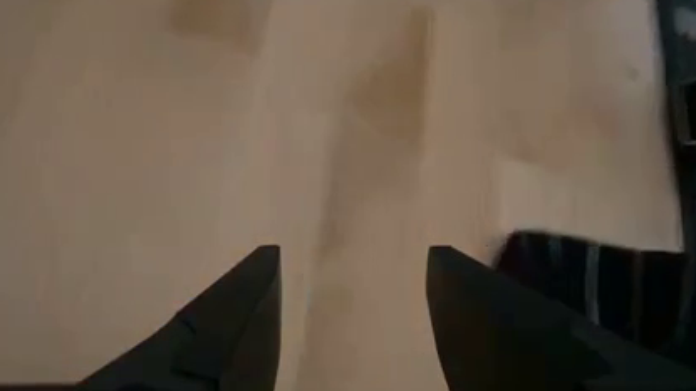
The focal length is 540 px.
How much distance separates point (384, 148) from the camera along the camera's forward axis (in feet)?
0.82

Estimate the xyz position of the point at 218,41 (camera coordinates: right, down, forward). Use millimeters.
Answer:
(-58, -69, 236)

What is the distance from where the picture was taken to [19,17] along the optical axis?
8.05 inches

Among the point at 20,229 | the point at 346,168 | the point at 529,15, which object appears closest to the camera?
the point at 20,229

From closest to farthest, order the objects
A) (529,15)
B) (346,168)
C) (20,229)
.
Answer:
1. (20,229)
2. (346,168)
3. (529,15)

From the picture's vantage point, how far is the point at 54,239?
0.608ft

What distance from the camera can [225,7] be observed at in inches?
9.54

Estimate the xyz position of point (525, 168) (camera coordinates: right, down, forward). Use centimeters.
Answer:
(8.8, -1.4, 27.9)

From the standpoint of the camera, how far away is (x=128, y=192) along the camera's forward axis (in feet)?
0.66

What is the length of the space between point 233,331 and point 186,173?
0.15 m

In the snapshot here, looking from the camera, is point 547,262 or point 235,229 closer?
point 235,229

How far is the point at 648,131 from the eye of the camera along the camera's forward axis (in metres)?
0.33

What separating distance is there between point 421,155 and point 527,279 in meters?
0.07

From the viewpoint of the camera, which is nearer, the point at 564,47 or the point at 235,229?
the point at 235,229

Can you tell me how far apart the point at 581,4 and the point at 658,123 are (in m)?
0.09

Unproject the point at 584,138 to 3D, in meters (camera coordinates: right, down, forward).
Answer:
(0.127, -0.031, 0.303)

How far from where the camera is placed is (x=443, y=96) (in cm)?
27.4

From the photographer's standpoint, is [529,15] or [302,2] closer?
[302,2]

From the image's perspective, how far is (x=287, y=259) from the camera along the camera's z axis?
21.6 cm

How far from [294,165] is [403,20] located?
105 millimetres

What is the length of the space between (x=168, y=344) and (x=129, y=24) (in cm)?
19.4

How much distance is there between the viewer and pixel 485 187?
26.6cm

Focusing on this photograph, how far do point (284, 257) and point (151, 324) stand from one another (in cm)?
5.6
